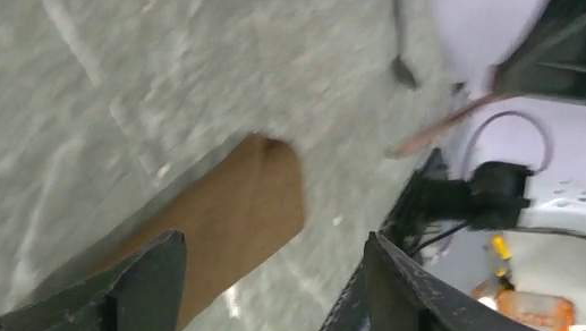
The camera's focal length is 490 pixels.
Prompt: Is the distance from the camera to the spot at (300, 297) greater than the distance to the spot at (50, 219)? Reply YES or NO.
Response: YES

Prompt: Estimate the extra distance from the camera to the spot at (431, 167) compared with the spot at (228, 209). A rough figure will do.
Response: 0.38 m

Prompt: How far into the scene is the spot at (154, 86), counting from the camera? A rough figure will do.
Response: 0.37 m

